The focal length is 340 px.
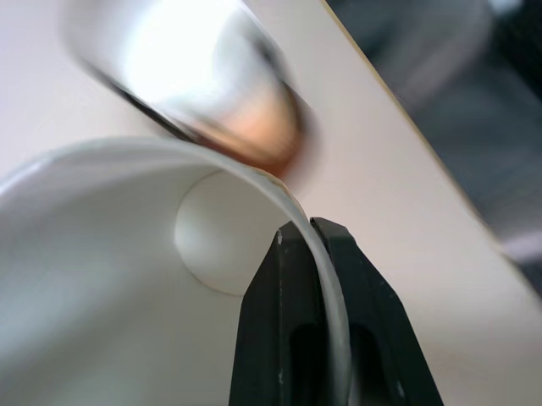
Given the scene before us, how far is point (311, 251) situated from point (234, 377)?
28 mm

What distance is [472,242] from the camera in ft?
0.732

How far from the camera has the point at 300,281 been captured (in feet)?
0.209

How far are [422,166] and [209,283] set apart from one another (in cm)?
17.9

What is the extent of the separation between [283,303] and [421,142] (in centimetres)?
22.0

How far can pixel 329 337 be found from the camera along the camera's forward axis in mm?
59

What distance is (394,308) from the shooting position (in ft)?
0.203

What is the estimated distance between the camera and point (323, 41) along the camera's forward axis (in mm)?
270

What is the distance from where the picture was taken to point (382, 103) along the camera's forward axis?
0.828 ft

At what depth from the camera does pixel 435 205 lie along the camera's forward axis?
23.3 centimetres

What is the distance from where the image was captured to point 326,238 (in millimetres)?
73

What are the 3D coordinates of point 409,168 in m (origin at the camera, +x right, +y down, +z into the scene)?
(0.100, -0.026, 0.241)

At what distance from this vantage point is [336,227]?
0.257 feet

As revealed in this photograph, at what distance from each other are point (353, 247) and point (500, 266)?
20.0 cm

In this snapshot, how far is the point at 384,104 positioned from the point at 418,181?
6.4cm

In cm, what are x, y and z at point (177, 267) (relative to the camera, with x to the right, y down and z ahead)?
(-3.8, 2.6, 13.5)

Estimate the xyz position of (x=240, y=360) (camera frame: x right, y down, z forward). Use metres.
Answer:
(-0.005, 0.026, 0.056)
